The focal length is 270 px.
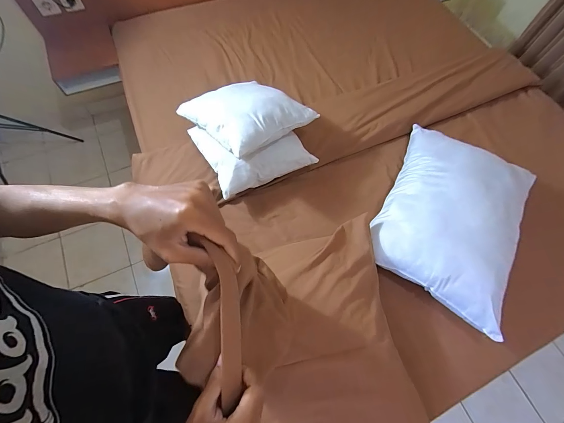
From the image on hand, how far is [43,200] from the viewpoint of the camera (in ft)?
1.043

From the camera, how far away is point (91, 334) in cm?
36.9

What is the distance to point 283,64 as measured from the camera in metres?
1.467

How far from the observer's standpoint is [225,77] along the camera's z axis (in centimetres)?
150.2

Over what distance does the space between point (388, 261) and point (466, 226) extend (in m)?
0.237

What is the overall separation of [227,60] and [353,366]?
148.2 centimetres

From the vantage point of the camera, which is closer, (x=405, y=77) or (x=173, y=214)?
(x=173, y=214)

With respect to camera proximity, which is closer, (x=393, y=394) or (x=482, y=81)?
(x=393, y=394)

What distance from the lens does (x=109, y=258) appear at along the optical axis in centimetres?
161.9

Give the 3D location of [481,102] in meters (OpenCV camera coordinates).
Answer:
(0.889, -0.483, 1.216)

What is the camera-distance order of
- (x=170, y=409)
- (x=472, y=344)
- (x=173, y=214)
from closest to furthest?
(x=173, y=214) < (x=170, y=409) < (x=472, y=344)

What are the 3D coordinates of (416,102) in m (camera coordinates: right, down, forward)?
(0.575, -0.465, 1.170)

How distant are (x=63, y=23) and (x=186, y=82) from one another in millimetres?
572

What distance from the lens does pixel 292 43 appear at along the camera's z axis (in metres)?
1.435

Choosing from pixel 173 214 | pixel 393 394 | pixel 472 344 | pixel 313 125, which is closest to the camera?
pixel 173 214

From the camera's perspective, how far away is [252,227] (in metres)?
0.969

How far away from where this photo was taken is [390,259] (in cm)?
82.9

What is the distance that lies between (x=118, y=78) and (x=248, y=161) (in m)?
0.937

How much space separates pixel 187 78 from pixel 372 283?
1456 mm

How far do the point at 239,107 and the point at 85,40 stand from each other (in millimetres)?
1034

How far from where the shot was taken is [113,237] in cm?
161.6

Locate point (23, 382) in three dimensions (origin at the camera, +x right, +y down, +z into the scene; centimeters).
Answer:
(-23.8, 15.7, 25.1)

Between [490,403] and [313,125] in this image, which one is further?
[490,403]
